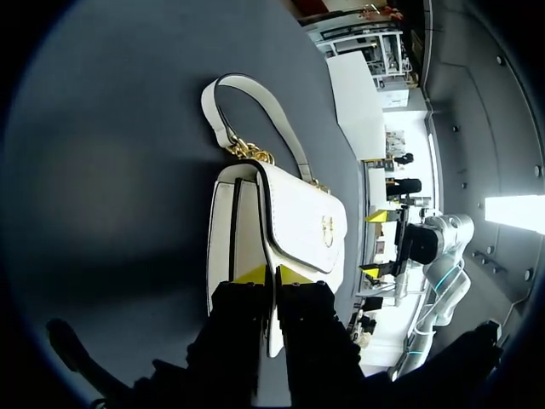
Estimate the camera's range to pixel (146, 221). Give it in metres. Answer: Roughly 0.093 metres.
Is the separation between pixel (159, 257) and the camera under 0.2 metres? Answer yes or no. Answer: yes
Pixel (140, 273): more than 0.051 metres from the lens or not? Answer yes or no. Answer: yes
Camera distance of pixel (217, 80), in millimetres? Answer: Looks like 118 millimetres.
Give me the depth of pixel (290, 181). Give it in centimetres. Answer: Roughly 13.3 centimetres.
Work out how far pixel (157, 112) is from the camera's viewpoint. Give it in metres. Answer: Close to 0.093 metres.
